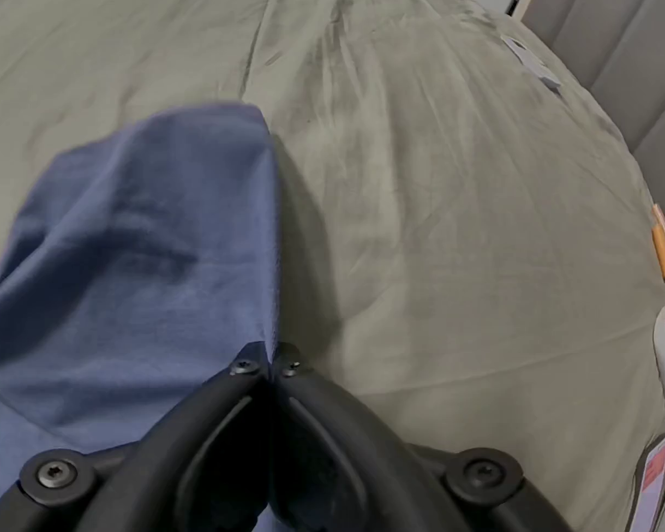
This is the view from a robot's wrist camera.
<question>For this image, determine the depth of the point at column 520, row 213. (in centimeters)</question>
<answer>20.4 centimeters</answer>
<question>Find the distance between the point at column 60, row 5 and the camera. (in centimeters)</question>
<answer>19.9 centimeters</answer>
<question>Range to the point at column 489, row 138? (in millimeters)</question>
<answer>233 millimeters</answer>
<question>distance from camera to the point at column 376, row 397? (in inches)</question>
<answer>5.2 inches</answer>
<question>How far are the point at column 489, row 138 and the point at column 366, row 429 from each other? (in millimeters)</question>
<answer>252 millimeters</answer>
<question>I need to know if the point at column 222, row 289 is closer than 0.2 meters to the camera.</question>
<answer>Yes</answer>
